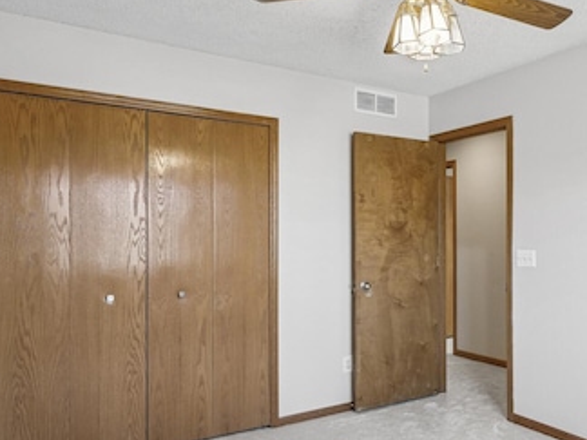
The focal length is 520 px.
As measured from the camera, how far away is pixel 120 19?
312cm

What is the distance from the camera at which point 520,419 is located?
3.27 m

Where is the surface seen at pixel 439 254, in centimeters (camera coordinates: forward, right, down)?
(412, 119, 28)

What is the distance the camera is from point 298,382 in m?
3.69

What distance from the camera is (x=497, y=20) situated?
272cm

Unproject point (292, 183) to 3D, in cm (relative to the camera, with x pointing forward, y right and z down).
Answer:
(376, 2, -25)

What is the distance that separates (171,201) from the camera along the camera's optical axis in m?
3.40

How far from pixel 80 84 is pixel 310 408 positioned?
2.48 meters

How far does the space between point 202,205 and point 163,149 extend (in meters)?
0.39

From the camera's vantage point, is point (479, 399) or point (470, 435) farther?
point (479, 399)

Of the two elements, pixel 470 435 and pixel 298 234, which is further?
pixel 298 234

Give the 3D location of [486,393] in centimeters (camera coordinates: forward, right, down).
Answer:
(400, 157, 143)

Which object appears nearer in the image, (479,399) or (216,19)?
(216,19)

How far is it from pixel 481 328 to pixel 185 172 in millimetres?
3439

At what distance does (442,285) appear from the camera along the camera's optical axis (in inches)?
162

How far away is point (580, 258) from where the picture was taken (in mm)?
2931

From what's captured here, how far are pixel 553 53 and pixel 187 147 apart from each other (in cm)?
238

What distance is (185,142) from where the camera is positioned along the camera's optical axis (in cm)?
346

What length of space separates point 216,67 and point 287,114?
531 mm

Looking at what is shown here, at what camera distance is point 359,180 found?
12.6 feet

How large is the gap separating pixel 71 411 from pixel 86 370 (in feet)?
0.75
